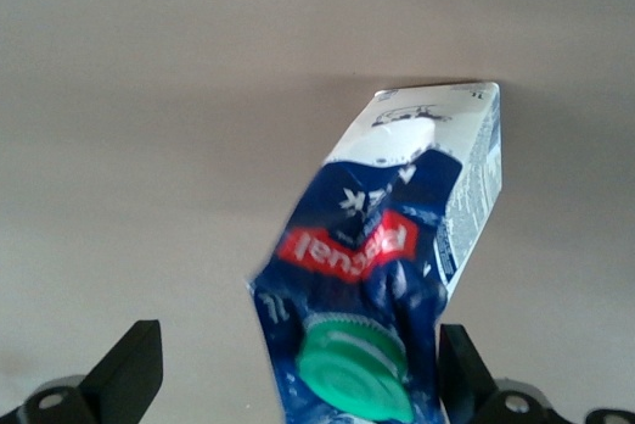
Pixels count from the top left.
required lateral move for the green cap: Right.
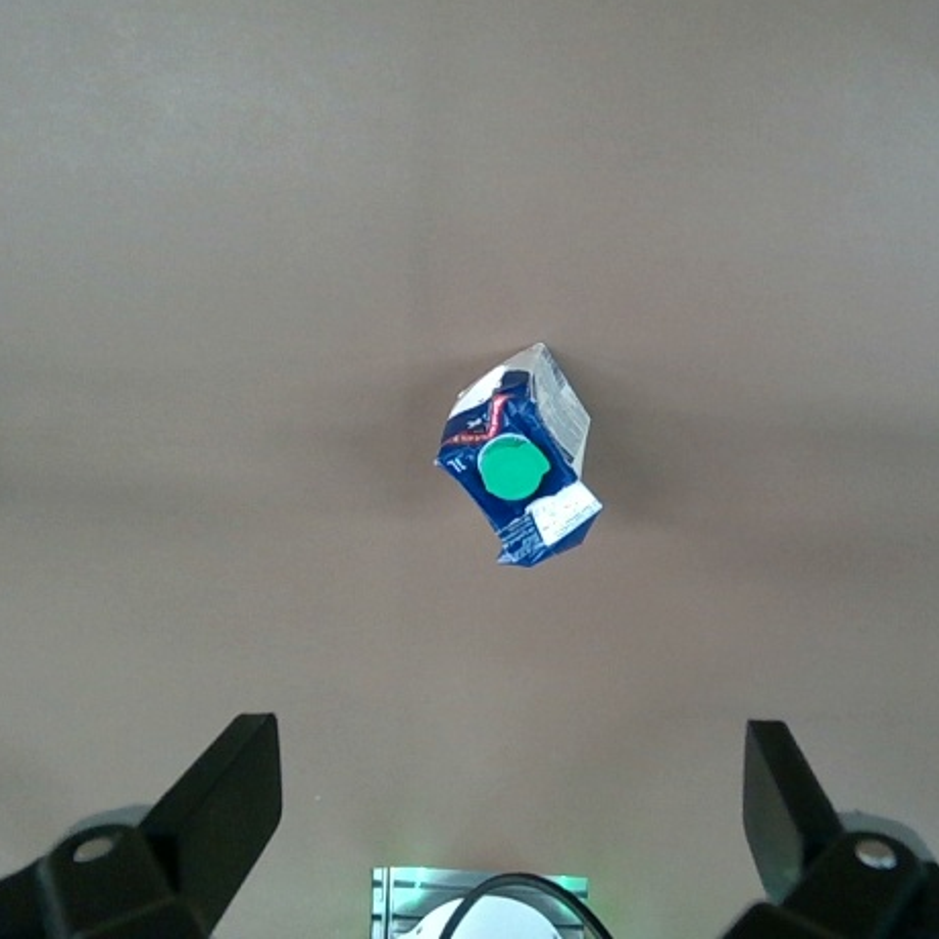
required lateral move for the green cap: Left.
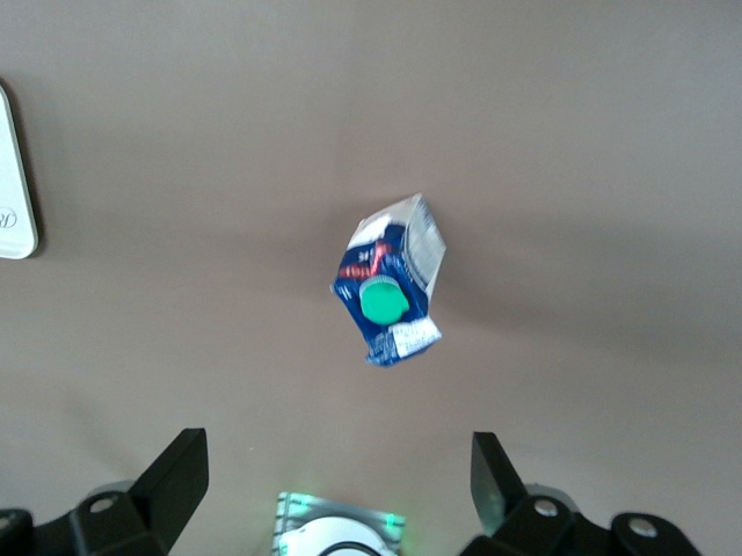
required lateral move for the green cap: Right.
